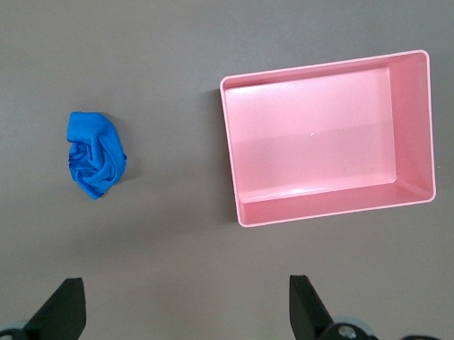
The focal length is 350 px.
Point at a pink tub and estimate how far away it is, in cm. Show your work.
Pixel: (330, 139)
Edge pixels: (230, 152), (431, 125)
Apparent size = √((431 - 230)² + (152 - 125)²) = 203 px
Actual size ≈ 32.2 cm
Distance from the camera = focal length · actual size / apparent size = 350 · 32.2 / 203 = 55.5 cm
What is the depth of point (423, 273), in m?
0.652
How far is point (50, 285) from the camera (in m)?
0.659
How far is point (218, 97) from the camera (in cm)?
60.6
